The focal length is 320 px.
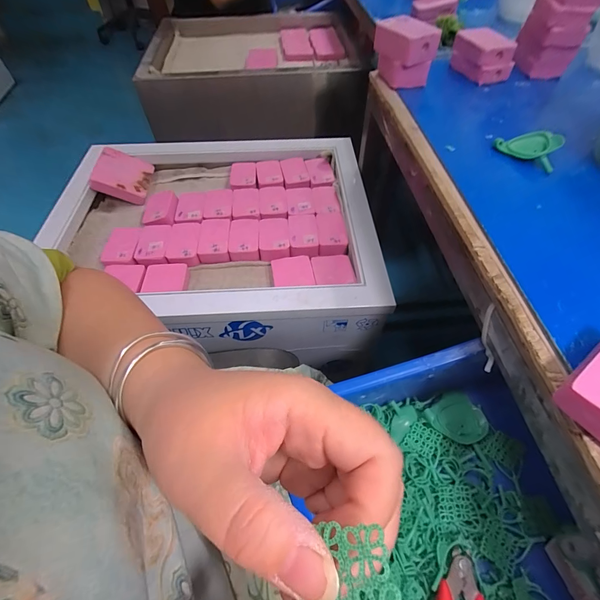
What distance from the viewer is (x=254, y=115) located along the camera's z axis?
0.817 m

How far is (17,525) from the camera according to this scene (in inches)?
4.17

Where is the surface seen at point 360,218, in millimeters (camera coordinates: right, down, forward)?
(93, -126, 492)

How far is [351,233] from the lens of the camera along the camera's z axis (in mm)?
492

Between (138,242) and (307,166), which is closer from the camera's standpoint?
(138,242)

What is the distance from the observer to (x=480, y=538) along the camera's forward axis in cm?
24.9

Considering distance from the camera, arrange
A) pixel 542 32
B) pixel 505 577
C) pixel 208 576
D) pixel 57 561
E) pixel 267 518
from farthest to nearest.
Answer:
1. pixel 542 32
2. pixel 505 577
3. pixel 208 576
4. pixel 57 561
5. pixel 267 518

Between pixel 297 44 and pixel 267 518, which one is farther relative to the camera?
pixel 297 44

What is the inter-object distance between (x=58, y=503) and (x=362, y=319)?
363mm

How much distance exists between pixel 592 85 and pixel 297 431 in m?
0.576

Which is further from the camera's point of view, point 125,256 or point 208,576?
point 125,256

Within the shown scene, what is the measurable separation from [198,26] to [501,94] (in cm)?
83.7

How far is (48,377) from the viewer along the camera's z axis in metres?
0.138

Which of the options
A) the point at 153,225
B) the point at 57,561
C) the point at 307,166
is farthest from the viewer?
the point at 307,166

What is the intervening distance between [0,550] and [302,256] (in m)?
0.422

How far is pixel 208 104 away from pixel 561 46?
690mm

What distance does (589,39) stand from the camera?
439 mm

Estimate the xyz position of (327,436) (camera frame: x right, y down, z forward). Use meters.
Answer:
(0.010, 0.047, 0.111)

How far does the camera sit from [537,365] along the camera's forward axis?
198 mm

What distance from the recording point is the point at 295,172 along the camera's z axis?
590mm

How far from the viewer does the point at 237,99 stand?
2.488 feet

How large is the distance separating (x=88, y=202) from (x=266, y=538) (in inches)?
25.34

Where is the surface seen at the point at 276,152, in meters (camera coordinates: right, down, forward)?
(-0.046, -0.285, 0.618)
